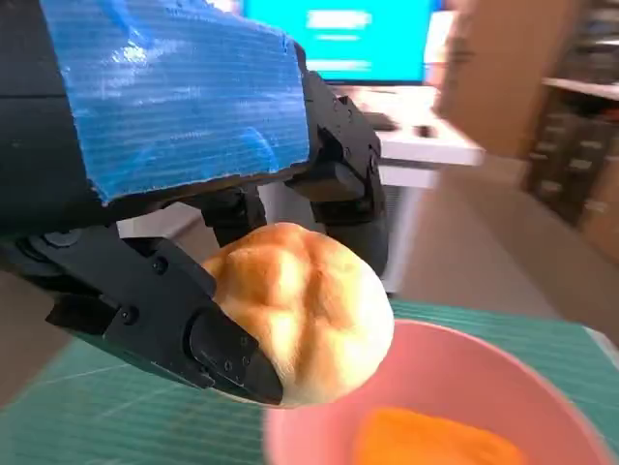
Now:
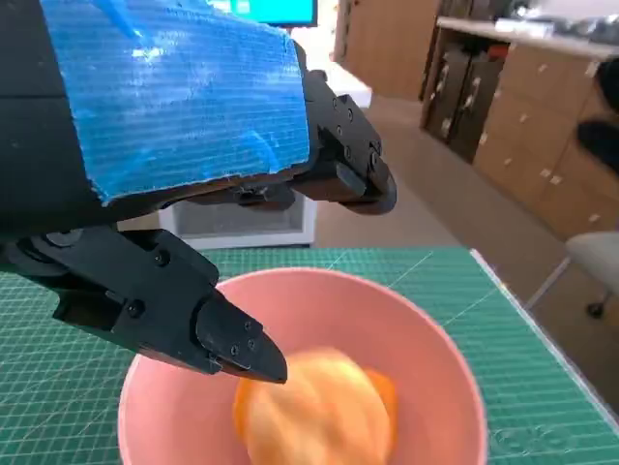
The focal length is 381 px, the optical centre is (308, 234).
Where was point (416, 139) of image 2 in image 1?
[516, 200]
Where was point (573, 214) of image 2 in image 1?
out of view
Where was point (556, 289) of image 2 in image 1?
out of view
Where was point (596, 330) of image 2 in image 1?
out of view
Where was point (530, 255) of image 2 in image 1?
out of view
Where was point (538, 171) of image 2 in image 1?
out of view
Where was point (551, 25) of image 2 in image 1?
out of view
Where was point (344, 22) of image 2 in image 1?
[450, 79]
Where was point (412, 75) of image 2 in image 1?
[516, 133]
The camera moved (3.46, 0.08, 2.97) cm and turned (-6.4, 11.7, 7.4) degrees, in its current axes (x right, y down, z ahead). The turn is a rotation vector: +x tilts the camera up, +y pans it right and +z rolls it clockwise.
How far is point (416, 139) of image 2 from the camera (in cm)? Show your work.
Match in image 1: (516, 200)
Lens distortion: small
Without the rotation = (516, 200) rotated by (6.4, -11.7, -7.4) degrees = (419, 141)
Parallax in x = 419 - 416 = 3 px, too small to triangulate
Depth ≈ 295.0 cm
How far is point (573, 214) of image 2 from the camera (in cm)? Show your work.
Match in image 1: out of view, so can't triangulate
Depth ≈ 175.3 cm
